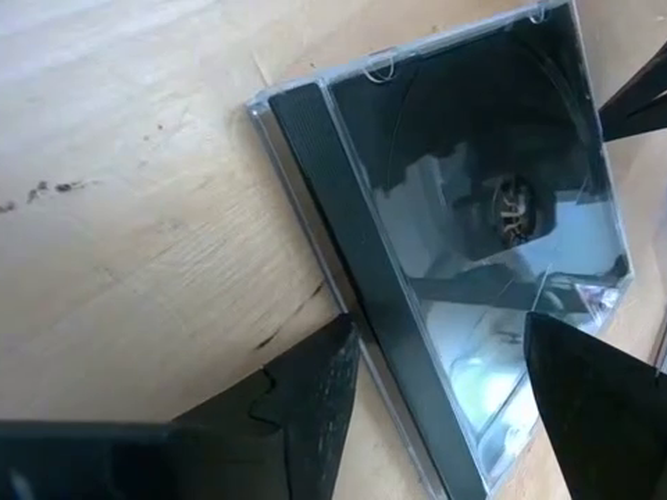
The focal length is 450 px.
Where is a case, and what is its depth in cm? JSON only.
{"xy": [432, 140], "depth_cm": 11.6}
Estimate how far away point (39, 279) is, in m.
0.066
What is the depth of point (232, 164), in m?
0.086
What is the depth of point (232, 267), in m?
0.086
